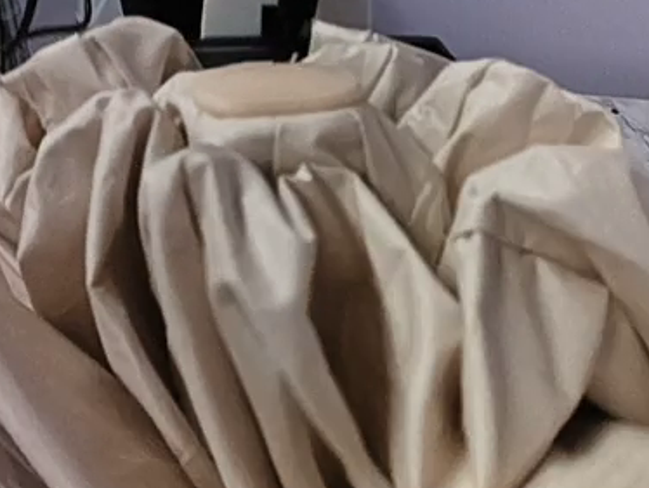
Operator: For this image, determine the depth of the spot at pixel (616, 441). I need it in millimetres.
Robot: About 61 millimetres
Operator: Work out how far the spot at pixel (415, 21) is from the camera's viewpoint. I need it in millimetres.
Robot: About 679 millimetres
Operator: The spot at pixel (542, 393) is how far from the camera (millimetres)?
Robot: About 62 millimetres
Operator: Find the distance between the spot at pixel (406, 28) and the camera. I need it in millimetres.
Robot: About 686 millimetres
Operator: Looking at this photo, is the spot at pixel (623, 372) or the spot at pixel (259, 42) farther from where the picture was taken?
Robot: The spot at pixel (259, 42)
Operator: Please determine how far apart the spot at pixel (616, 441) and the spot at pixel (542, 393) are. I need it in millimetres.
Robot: About 11 millimetres
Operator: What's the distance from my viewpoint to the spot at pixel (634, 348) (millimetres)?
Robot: About 64 millimetres
